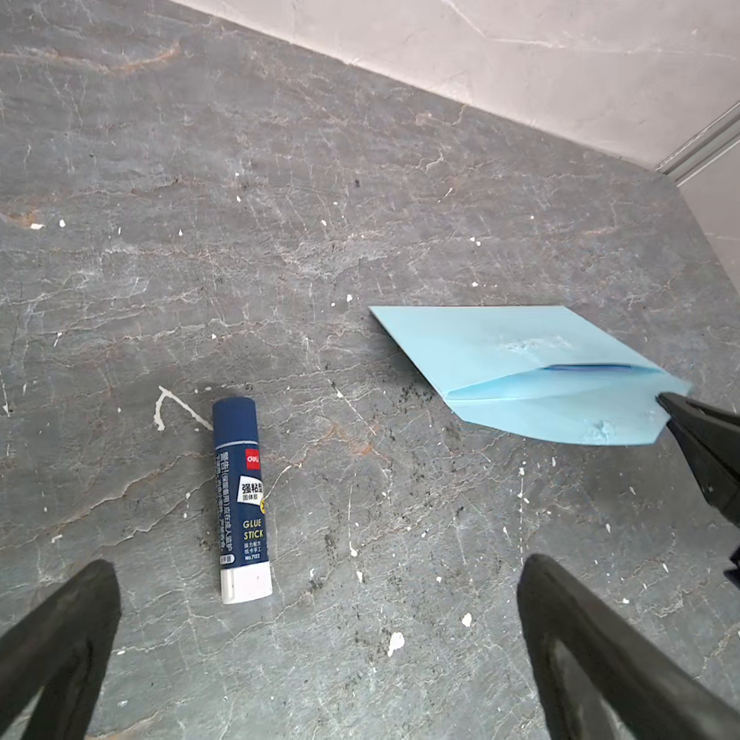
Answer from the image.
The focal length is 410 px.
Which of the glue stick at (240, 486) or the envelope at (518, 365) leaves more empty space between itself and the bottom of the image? the envelope
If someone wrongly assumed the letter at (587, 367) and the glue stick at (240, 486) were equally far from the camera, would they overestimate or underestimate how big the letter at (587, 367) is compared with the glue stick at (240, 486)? underestimate
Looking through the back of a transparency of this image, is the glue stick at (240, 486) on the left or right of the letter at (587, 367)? right
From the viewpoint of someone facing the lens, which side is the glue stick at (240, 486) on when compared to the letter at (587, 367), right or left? right
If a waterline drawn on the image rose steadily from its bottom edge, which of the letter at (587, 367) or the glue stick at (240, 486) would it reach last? the letter
